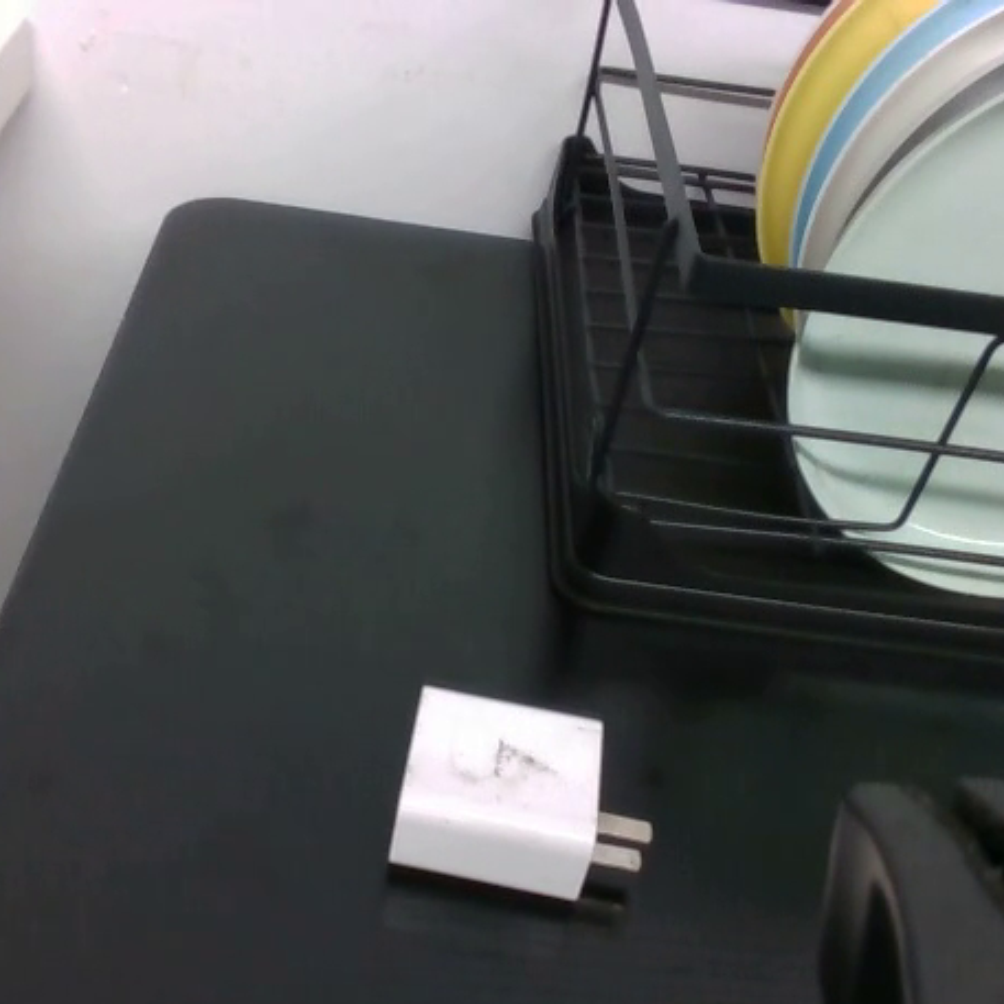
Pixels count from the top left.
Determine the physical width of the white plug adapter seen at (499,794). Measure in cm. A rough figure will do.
5
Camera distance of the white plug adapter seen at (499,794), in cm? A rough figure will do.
36
